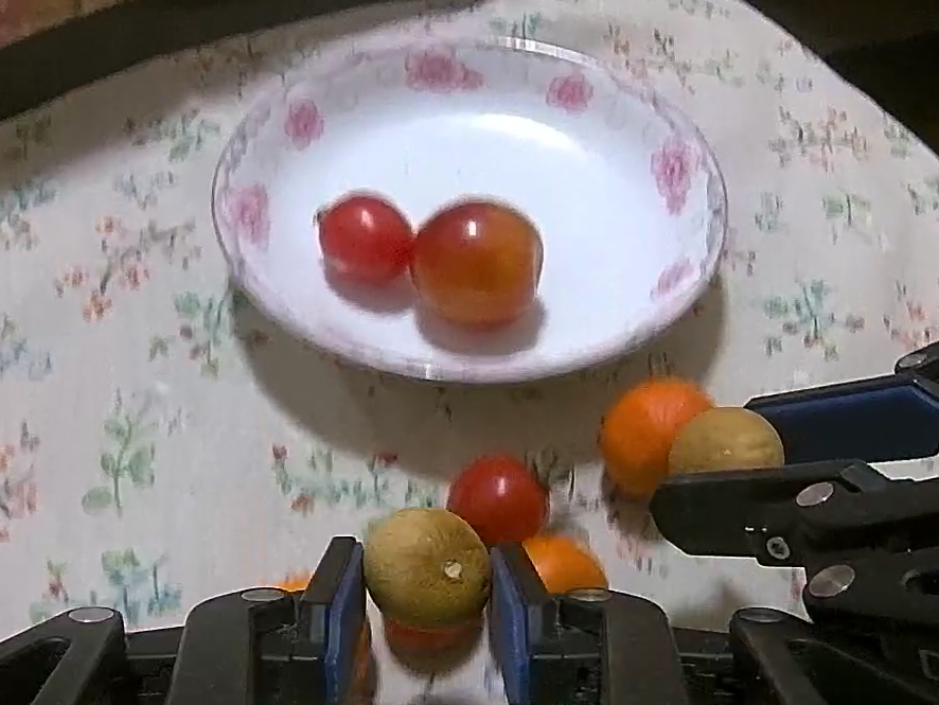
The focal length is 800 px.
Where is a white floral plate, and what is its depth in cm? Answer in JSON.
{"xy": [426, 126], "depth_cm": 32.2}
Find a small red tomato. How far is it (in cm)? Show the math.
Location: (497, 494)
Edge pixels: (466, 466), (535, 535)
Apparent size = √((535 − 466)² + (535 − 466)²) = 98 px
True size ≈ 2.6 cm
Depth = focal length × true size / apparent size = 800 × 2.6 / 98 = 21.2 cm
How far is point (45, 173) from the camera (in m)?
0.321
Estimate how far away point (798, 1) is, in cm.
55.3
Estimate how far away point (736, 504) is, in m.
0.145
